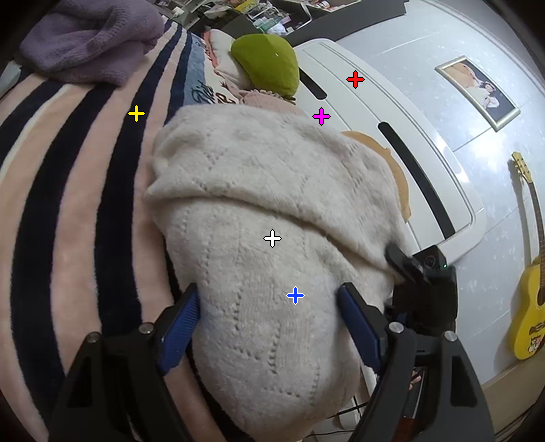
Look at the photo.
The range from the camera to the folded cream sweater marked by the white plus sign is 11.1 centimeters.
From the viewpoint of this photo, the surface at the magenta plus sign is 87.2 centimeters away.
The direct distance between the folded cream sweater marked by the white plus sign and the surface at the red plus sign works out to 114.6 centimeters.
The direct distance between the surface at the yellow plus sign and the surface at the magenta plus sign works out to 88.0 centimeters.
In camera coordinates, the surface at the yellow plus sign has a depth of 20.2 centimeters.
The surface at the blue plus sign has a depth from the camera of 10.0 centimeters.
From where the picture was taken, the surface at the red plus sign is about 81.9 centimeters away.
